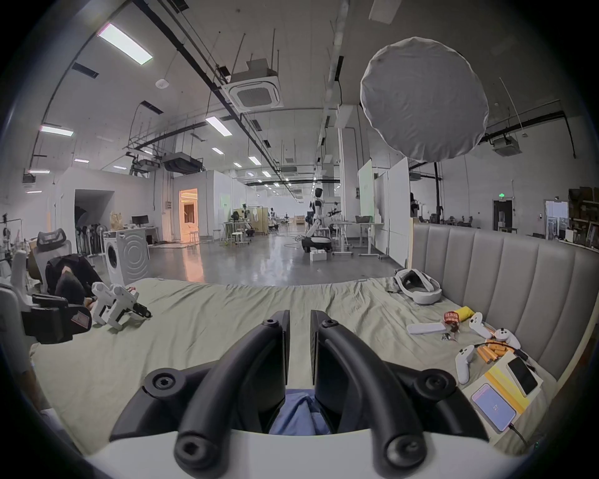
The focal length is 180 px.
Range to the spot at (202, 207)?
It's roughly 6.40 metres from the lens.
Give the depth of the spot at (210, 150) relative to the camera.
Looks like 6.29 metres.
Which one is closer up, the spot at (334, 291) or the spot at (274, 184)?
It looks like the spot at (334, 291) is nearer.
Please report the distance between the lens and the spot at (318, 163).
The camera is 6.95 metres from the spot at (318, 163).
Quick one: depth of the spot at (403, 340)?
0.46 metres.
